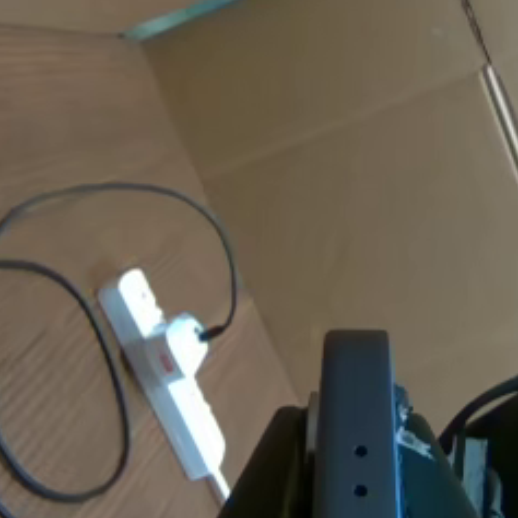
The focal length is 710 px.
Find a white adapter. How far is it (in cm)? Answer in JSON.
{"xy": [165, 346], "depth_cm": 63.1}
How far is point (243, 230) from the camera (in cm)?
103.9
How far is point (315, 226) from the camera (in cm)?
103.4
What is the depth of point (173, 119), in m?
1.010
